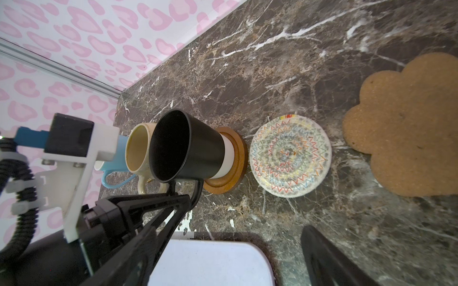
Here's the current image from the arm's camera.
The span of the cream coaster located at (290,158) from edge to edge is 10.6 cm.
For the wooden coaster located at (235,173) versus the cream coaster located at (290,158), the deeper object is the wooden coaster.
